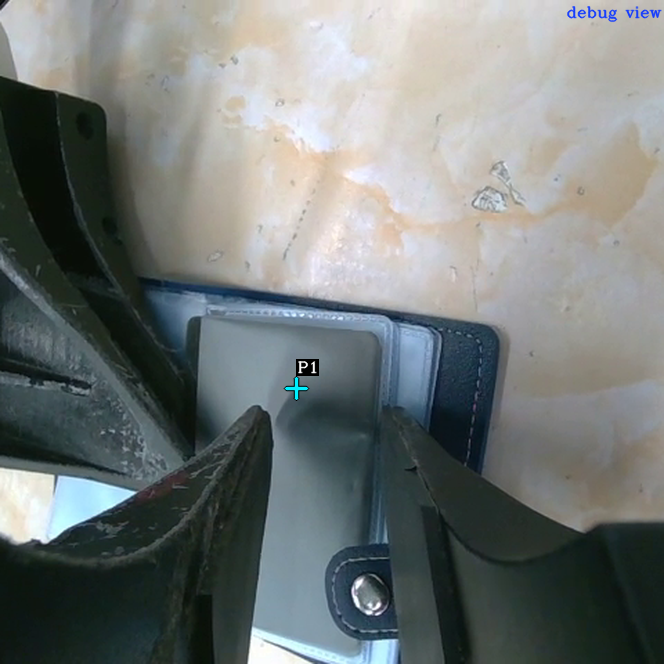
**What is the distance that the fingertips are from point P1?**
0.015 m.

